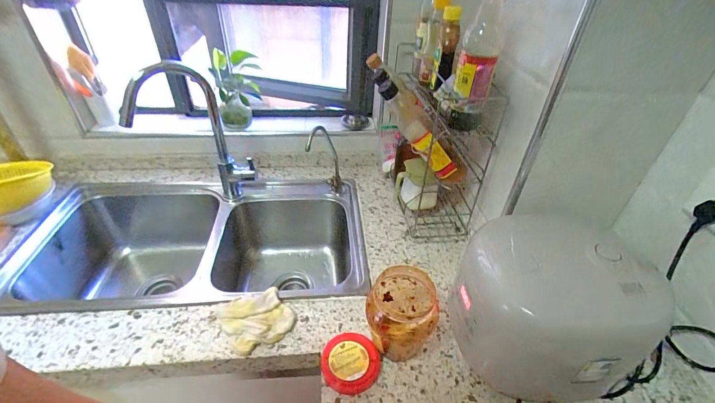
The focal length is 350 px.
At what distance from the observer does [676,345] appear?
55.2 centimetres

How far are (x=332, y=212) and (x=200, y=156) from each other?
1.319ft

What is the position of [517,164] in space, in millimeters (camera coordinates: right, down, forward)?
(294, -68, 637)

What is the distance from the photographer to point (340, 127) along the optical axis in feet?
3.381

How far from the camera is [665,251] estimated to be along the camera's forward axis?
0.575 metres

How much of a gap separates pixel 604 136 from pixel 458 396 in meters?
0.489

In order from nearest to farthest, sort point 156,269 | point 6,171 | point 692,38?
point 692,38
point 6,171
point 156,269

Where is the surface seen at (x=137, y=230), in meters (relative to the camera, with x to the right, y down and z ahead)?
(-0.700, 0.091, 1.097)

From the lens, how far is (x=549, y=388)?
507mm

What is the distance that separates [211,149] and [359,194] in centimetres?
42.6

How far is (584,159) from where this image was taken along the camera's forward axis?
609 millimetres

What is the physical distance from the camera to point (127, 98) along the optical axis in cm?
65.5

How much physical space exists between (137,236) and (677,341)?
1336mm

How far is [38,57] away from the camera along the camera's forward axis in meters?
0.790

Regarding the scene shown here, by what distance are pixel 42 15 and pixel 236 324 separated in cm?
80.1

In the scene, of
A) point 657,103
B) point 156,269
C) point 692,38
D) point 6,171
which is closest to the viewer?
point 692,38

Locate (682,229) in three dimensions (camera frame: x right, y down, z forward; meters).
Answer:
(0.519, 0.044, 0.552)

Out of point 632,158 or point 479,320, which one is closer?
point 479,320

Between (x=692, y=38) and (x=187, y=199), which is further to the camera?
(x=187, y=199)

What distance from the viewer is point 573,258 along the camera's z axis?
51.6 centimetres

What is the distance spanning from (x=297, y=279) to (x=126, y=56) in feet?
2.693

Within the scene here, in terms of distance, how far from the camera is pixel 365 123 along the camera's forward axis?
3.370 feet
